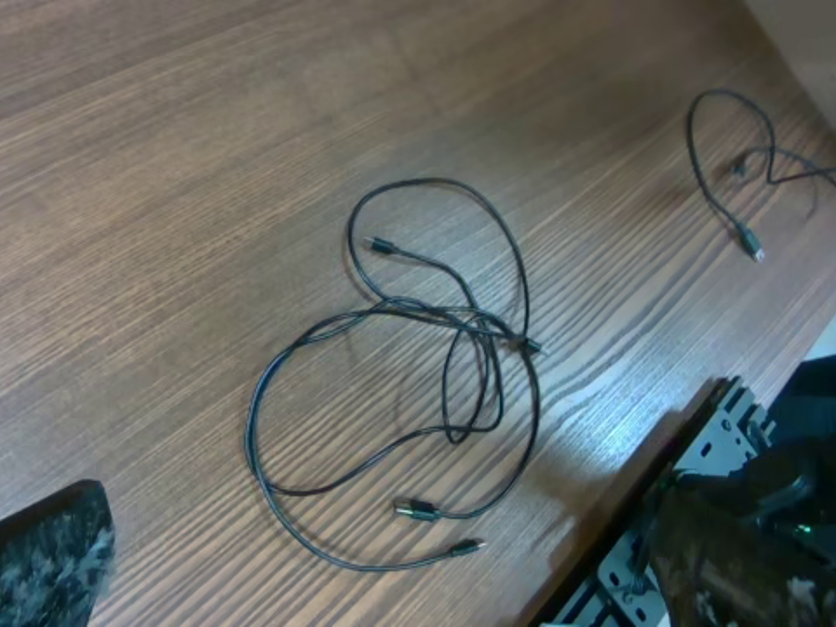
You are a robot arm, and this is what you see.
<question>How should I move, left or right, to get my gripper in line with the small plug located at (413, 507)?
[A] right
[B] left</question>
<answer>A</answer>
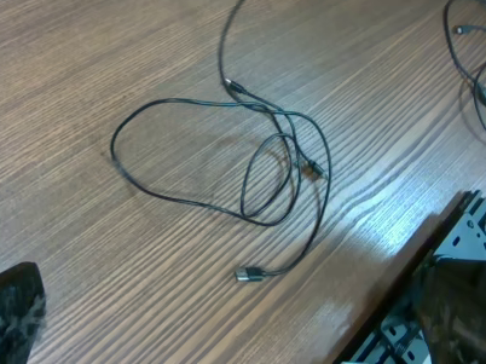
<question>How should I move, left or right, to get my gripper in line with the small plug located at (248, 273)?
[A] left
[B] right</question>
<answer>B</answer>
